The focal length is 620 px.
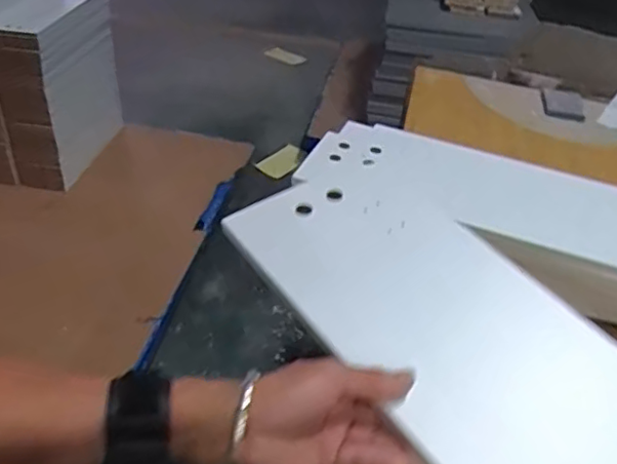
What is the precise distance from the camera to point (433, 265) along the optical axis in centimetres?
56.0

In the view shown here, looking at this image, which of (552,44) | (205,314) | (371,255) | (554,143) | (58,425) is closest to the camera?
(58,425)

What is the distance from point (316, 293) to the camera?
56.1 centimetres

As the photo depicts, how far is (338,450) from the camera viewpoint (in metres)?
0.396

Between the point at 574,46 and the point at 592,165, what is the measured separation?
396 mm

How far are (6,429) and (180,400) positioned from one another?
0.095m

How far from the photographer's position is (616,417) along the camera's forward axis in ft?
1.367

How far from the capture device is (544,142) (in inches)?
41.57

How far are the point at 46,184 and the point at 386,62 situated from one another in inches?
49.06

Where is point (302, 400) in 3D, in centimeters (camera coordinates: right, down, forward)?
(-0.3, 10.2, 37.6)

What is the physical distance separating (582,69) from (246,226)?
1.031 metres

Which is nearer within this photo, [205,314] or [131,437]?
[131,437]

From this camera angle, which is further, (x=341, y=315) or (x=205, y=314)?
(x=205, y=314)

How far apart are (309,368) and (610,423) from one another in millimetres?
209

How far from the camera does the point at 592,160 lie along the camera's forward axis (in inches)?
39.48

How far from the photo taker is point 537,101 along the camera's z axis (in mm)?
1172

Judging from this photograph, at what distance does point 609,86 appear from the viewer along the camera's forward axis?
1275 mm

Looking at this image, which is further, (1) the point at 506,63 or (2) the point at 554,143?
(1) the point at 506,63

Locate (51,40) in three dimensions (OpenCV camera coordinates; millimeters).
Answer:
(-712, -530, 1725)

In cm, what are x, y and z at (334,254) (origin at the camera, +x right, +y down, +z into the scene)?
(2.3, 2.0, 55.1)

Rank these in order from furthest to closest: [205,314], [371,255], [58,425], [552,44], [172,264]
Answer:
[172,264]
[205,314]
[552,44]
[371,255]
[58,425]

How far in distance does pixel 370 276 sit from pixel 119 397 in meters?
0.269

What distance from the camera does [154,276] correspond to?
221.1 cm
